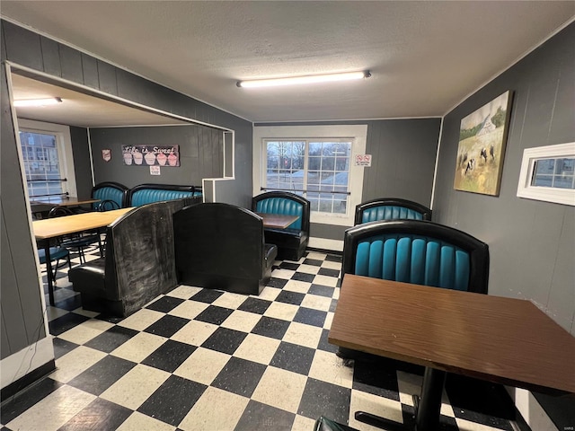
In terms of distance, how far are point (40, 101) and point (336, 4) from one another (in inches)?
160

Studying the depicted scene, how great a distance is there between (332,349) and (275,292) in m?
1.10

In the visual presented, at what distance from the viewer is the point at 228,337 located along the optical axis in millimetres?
2152

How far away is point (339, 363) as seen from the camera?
1.91 metres

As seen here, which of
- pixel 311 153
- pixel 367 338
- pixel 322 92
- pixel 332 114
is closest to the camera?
pixel 367 338

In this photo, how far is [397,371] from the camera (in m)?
1.86

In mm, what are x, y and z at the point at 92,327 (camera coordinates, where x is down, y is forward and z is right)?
(1013, 2234, -1770)

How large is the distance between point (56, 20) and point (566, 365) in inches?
120

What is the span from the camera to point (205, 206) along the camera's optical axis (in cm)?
281

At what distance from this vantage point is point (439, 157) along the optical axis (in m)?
3.79

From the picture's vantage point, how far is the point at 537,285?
140 centimetres

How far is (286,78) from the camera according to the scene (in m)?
2.34

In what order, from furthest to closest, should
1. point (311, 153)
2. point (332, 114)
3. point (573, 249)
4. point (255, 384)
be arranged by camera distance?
1. point (311, 153)
2. point (332, 114)
3. point (255, 384)
4. point (573, 249)

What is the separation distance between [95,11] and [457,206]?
3463 millimetres

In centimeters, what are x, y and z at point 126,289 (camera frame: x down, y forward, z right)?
(71, 237, -155)

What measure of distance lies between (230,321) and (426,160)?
3748mm

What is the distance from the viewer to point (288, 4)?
1.28 m

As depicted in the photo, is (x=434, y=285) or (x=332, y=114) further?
(x=332, y=114)

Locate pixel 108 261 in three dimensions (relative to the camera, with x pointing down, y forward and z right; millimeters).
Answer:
(421, 2246, -1632)

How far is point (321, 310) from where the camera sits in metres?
2.64

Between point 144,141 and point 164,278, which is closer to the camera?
point 164,278

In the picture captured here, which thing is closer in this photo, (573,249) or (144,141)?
(573,249)

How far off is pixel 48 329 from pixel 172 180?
366 centimetres
